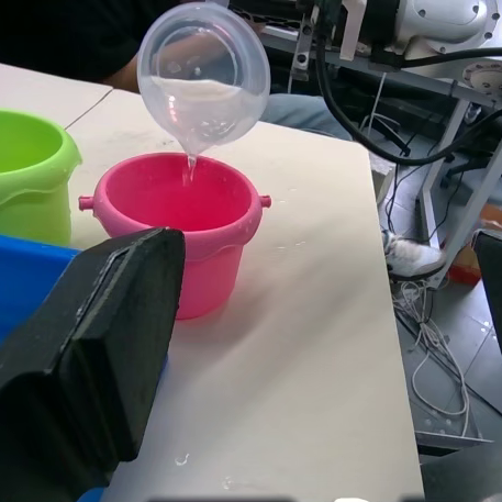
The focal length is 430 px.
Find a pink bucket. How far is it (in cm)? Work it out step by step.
Location: (141, 194)
Endpoints: (134, 157), (236, 272)
Size in the image = sqrt((236 - 134)^2 + (272 - 157)^2) = 154 px
Actual size: about 10.9 cm
Depth = focal length * actual size / size in the image = 430 * 10.9 / 154 = 30.4 cm
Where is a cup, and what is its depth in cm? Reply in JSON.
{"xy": [15, 159], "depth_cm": 33.8}
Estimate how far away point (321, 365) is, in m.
0.322
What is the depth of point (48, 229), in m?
0.310
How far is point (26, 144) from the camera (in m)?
0.332
